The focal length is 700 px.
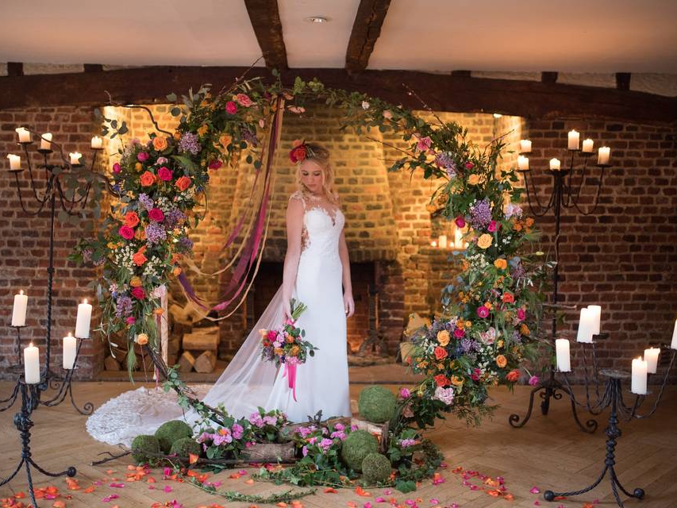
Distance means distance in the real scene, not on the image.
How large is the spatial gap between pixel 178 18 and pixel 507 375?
3070 millimetres

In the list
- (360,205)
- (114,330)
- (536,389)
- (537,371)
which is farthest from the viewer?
(360,205)

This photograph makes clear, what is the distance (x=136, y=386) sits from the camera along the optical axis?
596 cm

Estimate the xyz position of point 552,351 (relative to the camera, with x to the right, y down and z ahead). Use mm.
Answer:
(1418, 643, 4651)

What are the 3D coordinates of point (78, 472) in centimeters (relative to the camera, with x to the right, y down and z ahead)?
(-148, 124, 394)

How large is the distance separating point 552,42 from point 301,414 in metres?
3.17

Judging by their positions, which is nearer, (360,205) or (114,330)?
(114,330)

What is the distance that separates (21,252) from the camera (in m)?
6.09

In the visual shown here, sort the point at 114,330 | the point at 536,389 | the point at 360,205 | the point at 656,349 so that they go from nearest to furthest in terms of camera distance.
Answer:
the point at 656,349, the point at 114,330, the point at 536,389, the point at 360,205

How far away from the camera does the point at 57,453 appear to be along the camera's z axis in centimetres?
426

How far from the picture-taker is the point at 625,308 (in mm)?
6371

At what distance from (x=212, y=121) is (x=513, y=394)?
11.4 ft

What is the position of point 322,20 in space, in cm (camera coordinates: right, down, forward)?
(-10, -149, 446)

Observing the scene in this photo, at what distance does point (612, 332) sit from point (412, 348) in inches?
111

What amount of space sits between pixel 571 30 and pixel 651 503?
3.01m

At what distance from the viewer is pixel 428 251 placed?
7839 millimetres

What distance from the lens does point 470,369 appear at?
421 centimetres

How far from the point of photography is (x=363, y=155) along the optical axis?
292 inches

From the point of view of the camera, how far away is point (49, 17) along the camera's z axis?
178 inches

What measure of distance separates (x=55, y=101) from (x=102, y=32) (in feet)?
4.21

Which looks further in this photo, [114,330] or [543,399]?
[543,399]

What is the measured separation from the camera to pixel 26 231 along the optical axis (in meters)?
6.08

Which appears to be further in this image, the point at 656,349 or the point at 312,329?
the point at 312,329
